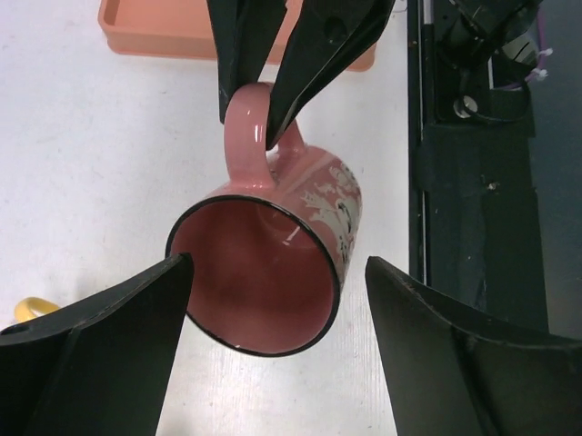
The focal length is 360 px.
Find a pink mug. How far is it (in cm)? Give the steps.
Position in the image: (269, 238)
Edges: (221, 343), (311, 146)
Size in pixels = √((311 − 221)² + (343 − 146)²) = 217 px
Real size ≈ 12.1 cm
Distance from the camera = focal length × real size ÷ size in pixels = 360 × 12.1 ÷ 217 = 20.1 cm
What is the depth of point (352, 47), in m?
0.154
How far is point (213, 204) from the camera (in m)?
0.179
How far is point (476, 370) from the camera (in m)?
0.060
